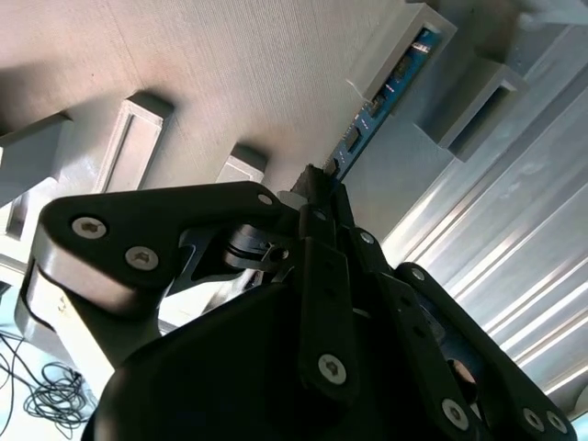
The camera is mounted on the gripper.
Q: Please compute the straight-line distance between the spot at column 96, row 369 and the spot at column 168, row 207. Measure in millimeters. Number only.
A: 42
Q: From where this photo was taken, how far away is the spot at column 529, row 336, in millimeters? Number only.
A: 236
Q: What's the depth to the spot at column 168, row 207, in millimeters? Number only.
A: 95
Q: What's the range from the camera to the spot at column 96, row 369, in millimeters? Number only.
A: 68
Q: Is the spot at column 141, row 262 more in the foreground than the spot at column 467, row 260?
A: Yes
